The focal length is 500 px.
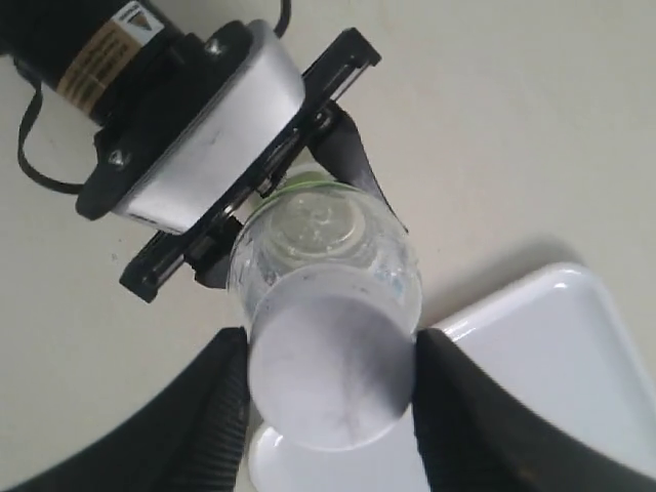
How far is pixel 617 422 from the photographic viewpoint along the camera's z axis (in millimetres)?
350

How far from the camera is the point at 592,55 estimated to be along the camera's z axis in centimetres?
36.1

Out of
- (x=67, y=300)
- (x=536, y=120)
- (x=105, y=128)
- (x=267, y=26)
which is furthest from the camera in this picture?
(x=536, y=120)

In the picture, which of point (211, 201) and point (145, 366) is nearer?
point (211, 201)

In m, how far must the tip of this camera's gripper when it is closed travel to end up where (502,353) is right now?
0.261

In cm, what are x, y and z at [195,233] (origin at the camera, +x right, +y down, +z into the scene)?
(-6.2, 0.3, 23.8)

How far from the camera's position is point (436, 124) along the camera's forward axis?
13.83 inches

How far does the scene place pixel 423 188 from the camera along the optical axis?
13.74 inches

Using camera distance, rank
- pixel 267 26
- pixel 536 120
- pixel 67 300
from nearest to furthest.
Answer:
pixel 267 26, pixel 67 300, pixel 536 120

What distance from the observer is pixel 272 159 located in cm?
21.8

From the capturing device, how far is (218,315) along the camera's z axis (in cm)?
33.6

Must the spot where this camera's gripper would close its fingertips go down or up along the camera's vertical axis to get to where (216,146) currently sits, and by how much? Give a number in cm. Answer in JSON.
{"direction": "up", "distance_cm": 5.8}

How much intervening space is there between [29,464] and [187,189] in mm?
278

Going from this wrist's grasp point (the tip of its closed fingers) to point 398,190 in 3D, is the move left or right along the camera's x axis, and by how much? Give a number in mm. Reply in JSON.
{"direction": "right", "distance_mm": 48}

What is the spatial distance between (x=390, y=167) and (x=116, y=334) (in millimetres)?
212

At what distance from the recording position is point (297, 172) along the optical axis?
0.783 ft

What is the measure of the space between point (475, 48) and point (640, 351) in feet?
0.788

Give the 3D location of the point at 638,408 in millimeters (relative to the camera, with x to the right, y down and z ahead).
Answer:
(213, 124, 348)

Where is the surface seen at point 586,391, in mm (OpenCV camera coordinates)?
(178, 113, 349)

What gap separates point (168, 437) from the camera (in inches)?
2.86

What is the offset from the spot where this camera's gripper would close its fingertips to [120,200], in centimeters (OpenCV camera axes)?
(-6.2, -4.1, 2.9)

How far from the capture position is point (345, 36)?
229 millimetres

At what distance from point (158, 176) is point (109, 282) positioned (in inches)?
8.34

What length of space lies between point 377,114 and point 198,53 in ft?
0.683

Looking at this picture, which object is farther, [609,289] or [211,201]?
[609,289]

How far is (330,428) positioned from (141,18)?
169 mm

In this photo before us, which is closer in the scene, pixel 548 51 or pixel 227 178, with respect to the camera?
pixel 227 178
